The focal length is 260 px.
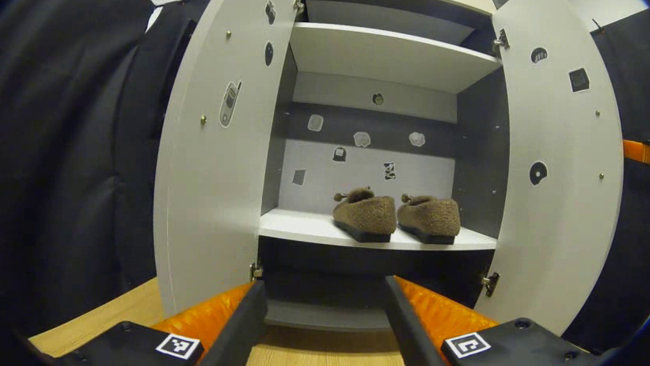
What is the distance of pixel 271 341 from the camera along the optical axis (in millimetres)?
543

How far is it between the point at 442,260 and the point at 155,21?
67.92 inches

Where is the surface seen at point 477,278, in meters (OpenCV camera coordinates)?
(0.348, 0.256, 0.470)

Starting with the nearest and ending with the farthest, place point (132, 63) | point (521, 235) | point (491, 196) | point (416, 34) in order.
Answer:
point (521, 235), point (491, 196), point (416, 34), point (132, 63)

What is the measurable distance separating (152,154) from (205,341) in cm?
111.4

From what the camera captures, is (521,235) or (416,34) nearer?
(521,235)

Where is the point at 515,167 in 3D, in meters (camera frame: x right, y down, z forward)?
(0.383, -0.028, 0.406)

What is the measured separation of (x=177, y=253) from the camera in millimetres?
184

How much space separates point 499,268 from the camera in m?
0.398

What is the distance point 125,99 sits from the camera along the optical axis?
78.1 centimetres

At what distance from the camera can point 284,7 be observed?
35.1 centimetres

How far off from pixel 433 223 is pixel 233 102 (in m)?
0.370

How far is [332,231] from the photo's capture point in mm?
491

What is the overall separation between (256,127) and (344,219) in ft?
0.872

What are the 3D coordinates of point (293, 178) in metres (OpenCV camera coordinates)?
(-0.093, -0.014, 0.736)

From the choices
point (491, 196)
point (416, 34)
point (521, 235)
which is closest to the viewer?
point (521, 235)

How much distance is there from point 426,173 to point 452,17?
21.29 inches

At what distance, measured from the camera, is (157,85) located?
2.874ft

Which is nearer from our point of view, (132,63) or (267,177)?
(267,177)

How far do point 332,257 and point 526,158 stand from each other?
1.822 ft

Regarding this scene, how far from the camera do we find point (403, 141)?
0.719 metres

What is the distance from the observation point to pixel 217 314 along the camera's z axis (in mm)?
102

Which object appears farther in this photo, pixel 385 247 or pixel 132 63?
pixel 132 63
